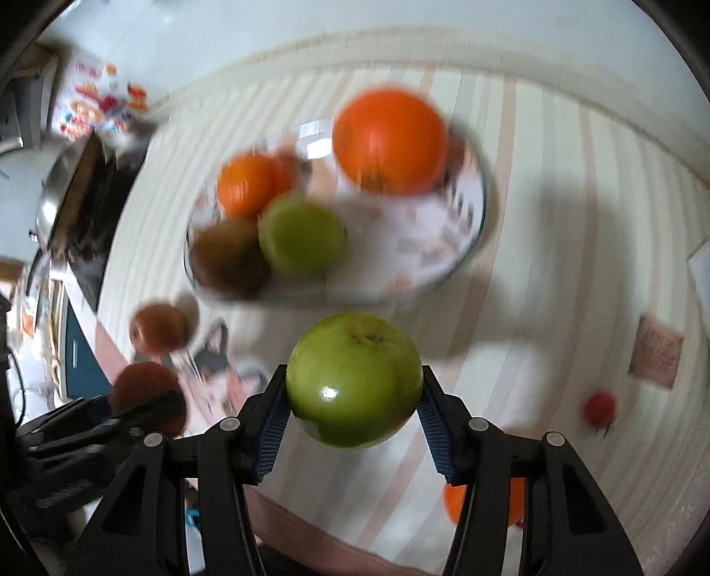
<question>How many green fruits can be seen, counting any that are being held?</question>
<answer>There are two green fruits.</answer>
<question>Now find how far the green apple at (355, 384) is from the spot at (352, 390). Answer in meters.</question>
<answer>0.002</answer>
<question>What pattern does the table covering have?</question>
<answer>The table covering has pale stripes running across it.</answer>
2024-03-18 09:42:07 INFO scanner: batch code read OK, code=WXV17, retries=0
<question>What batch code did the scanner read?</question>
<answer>The code was WXV17.</answer>
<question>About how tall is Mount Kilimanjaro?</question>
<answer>Mount Kilimanjaro is about 5,895 metres tall.</answer>
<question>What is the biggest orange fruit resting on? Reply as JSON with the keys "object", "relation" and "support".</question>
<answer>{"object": "biggest orange fruit", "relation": "on", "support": "plate"}</answer>
